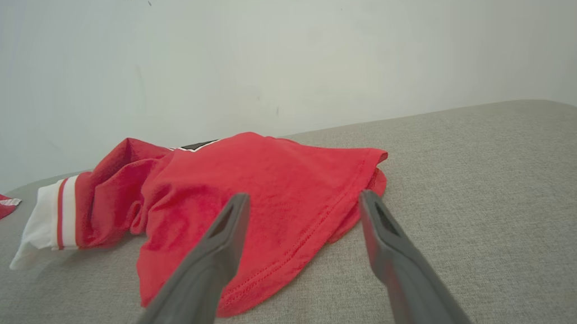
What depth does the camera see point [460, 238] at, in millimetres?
It's about 184 millimetres away.
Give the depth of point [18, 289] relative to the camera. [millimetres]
Around 255 millimetres.
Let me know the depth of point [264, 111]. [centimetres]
It's roughly 62.5 centimetres from the lens.
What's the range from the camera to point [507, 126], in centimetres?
31.7 centimetres, roughly.
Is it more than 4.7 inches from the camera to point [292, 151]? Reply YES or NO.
YES.
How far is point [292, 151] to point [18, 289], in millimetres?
Somewhere around 289 millimetres.
